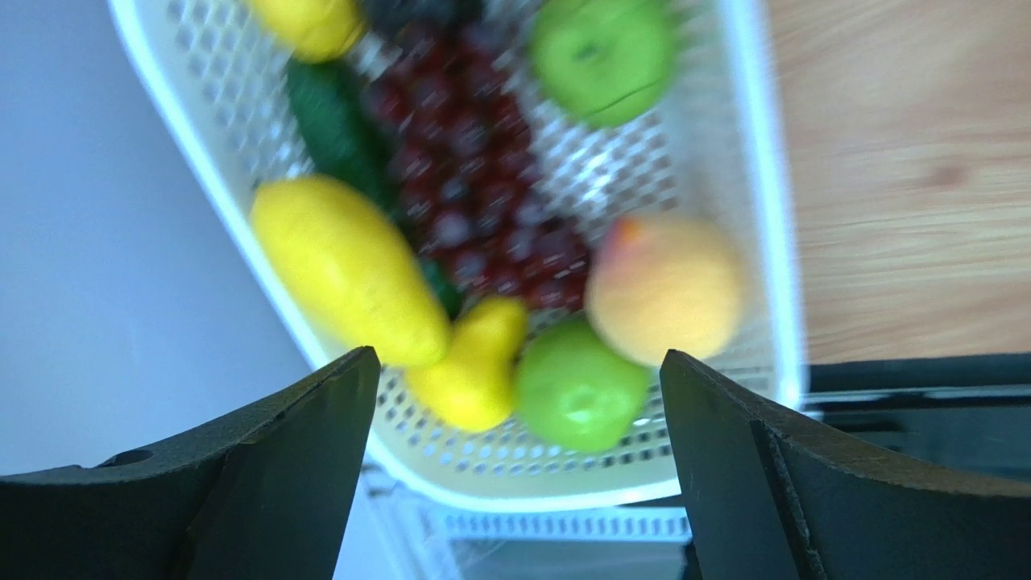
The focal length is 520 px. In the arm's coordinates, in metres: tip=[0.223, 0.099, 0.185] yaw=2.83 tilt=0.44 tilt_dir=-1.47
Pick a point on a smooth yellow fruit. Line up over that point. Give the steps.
Smooth yellow fruit: at (334, 246)
Spot straight below the gripper: (579, 191)
Offset right in the picture ≈ -0.103 m
Offset up in the picture ≈ -0.005 m
Picture right, in the arm's axes = (cos(yaw), sin(yaw)) = (cos(2.83), sin(2.83)) = (-0.952, 0.307)
Picture up, in the arm's axes = (-sin(yaw), cos(yaw)) = (-0.307, -0.952)
Move = offset right × picture right + offset up × picture up = -0.103 × (-0.952, 0.307) + (-0.005) × (-0.307, -0.952) = (0.100, -0.027) m
Target = tip + move = (0.223, 0.099) + (0.100, -0.027) = (0.323, 0.072) m
Distance to move = √(0.100² + (-0.027)²) = 0.104 m
Lined up to begin with (within 0.02 m)? 0.104 ≥ 0.02, so no
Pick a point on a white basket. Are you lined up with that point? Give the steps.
White basket: at (696, 158)
Spot straight below the gripper: (579, 191)
Offset right in the picture ≈ 0.060 m
Offset up in the picture ≈ 0.026 m
Picture right, in the arm's axes = (cos(yaw), sin(yaw)) = (cos(2.83), sin(2.83)) = (-0.952, 0.307)
Picture up, in the arm's axes = (-sin(yaw), cos(yaw)) = (-0.307, -0.952)
Move = offset right × picture right + offset up × picture up = 0.060 × (-0.952, 0.307) + 0.026 × (-0.307, -0.952) = (-0.065, -0.006) m
Target = tip + move = (0.223, 0.099) + (-0.065, -0.006) = (0.158, 0.093) m
Distance to move = √((-0.065)² + (-0.006)²) = 0.065 m
Lined up (within 0.02 m)? 0.065 ≥ 0.02, so no
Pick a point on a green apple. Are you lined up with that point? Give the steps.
Green apple: at (602, 41)
Spot straight below the gripper: (579, 191)
Offset right in the picture ≈ 0.011 m
Offset up in the picture ≈ 0.080 m
Picture right, in the arm's axes = (cos(yaw), sin(yaw)) = (cos(2.83), sin(2.83)) = (-0.952, 0.307)
Picture up, in the arm's axes = (-sin(yaw), cos(yaw)) = (-0.307, -0.952)
Move = offset right × picture right + offset up × picture up = 0.011 × (-0.952, 0.307) + 0.080 × (-0.307, -0.952) = (-0.035, -0.073) m
Target = tip + move = (0.223, 0.099) + (-0.035, -0.073) = (0.188, 0.026) m
Distance to move = √((-0.035)² + (-0.073)²) = 0.081 m
Lined up (within 0.02 m)? 0.081 ≥ 0.02, so no
